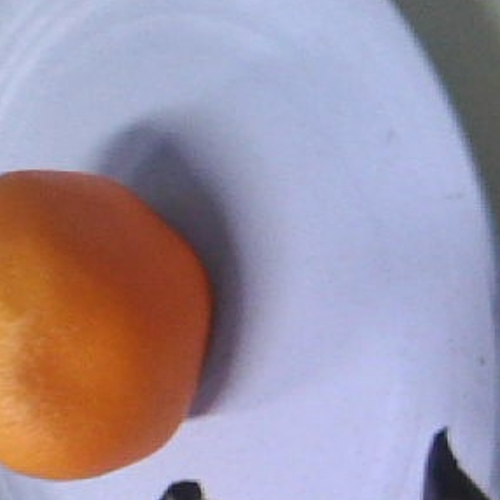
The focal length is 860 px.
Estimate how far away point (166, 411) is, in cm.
19.3
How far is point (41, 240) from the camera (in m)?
0.177
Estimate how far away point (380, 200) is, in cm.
19.0
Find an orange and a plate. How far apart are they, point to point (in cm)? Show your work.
Orange: at (63, 306), depth ≈ 17.4 cm
Plate: at (207, 55), depth ≈ 21.5 cm
Offset in the image plane ≈ 6.7 cm
Depth offset = 21.5 − 17.4 = 4.1 cm
Distance = √(offset in the image plane² + depth offset²) = √(6.7² + 4.1²) = 7.9 cm
